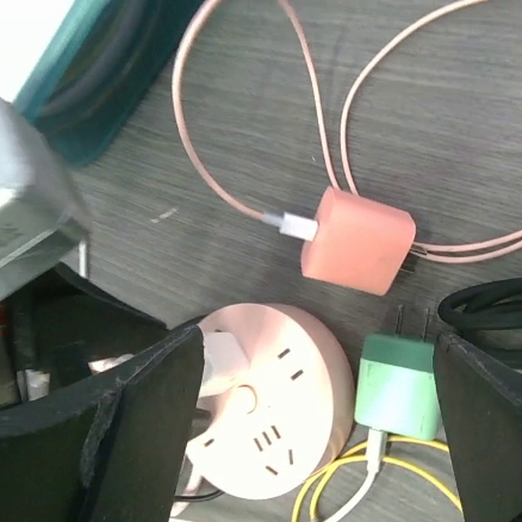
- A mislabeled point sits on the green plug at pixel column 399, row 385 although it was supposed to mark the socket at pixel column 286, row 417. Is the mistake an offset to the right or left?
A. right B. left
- A. right
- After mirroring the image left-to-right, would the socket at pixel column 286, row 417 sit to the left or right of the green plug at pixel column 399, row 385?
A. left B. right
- B. right
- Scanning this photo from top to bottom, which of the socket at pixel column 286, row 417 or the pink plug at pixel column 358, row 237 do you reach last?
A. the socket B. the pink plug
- A. the socket
